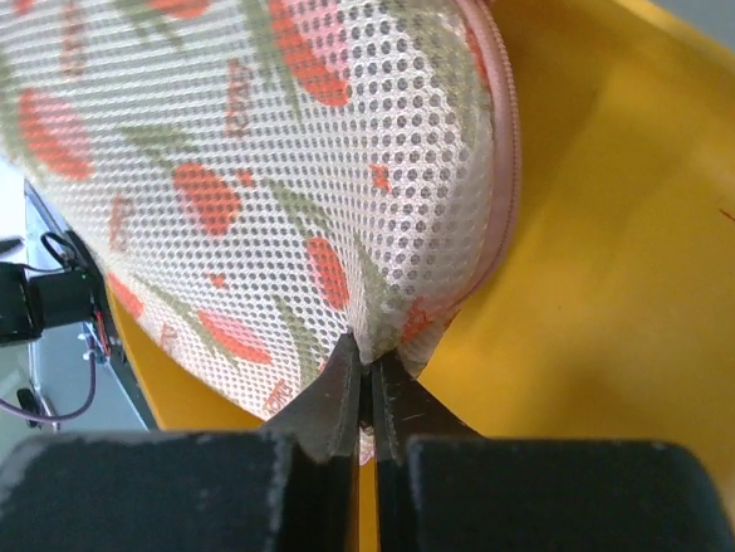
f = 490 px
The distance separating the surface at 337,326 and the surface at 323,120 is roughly 59 mm.
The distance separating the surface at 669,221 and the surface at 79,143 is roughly 211 mm.
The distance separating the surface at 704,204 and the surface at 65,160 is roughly 223 mm.
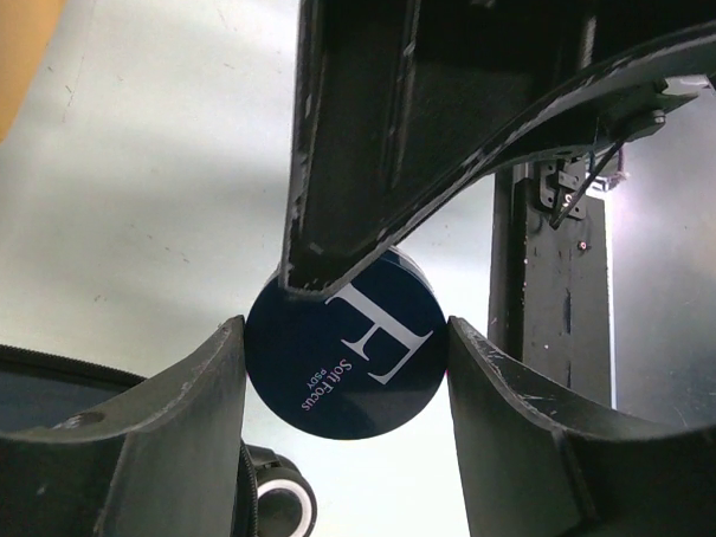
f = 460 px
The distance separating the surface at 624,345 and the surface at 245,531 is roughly 459 mm.
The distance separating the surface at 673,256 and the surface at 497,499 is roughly 623 mm.
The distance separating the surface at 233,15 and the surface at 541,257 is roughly 387 mm.
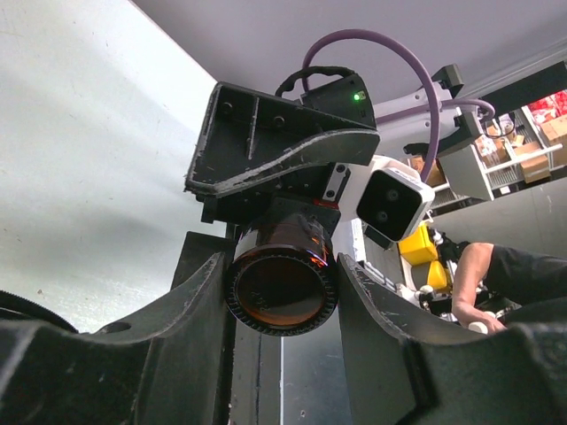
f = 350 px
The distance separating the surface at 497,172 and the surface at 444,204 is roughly 665 mm.
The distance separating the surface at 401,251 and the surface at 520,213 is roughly 1265 mm.
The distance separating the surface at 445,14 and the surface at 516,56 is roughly 230 mm.
